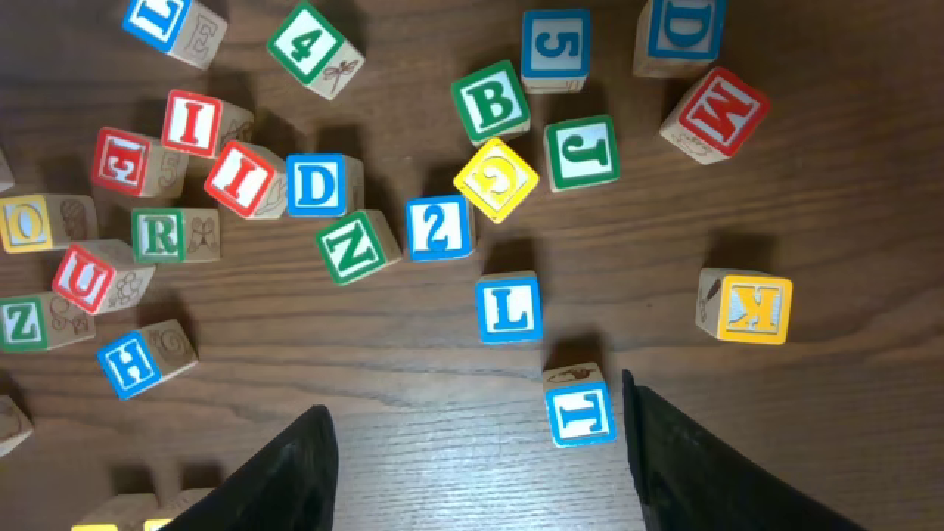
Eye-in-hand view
the yellow block at (x=496, y=179) grasp width ... 0.030 metres.
